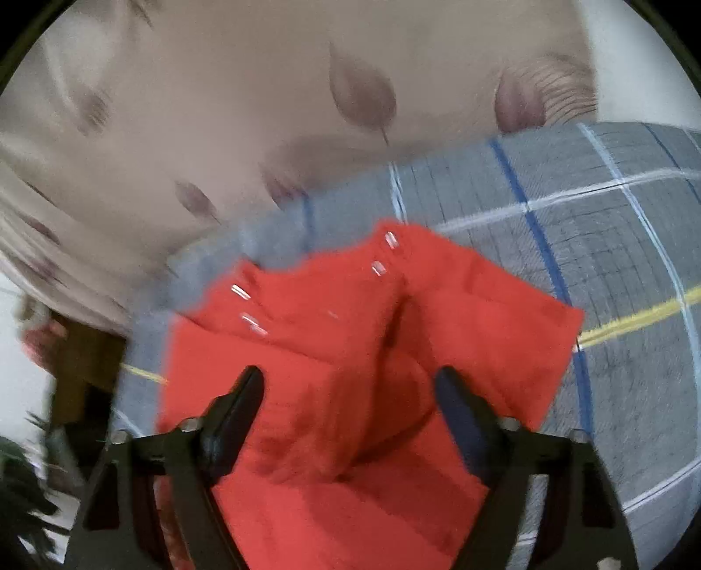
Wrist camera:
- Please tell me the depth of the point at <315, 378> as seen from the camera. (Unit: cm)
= 18.5
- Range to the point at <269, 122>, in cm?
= 21.6
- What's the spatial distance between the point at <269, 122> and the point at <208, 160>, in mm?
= 107
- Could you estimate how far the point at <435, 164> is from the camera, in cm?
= 22.7
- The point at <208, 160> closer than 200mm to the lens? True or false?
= false
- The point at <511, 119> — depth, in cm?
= 18.5
